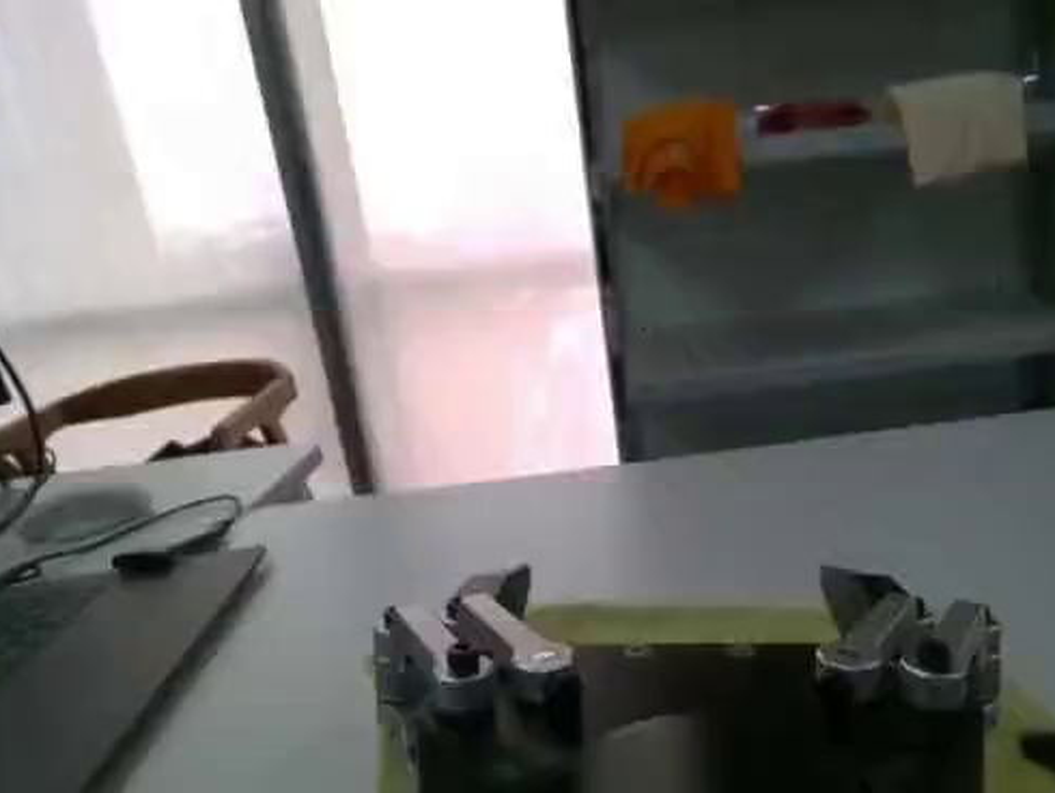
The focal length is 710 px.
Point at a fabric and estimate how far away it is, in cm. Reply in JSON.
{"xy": [963, 115], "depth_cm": 110.5}
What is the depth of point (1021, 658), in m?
0.34
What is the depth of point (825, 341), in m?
1.30
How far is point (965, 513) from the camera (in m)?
0.49
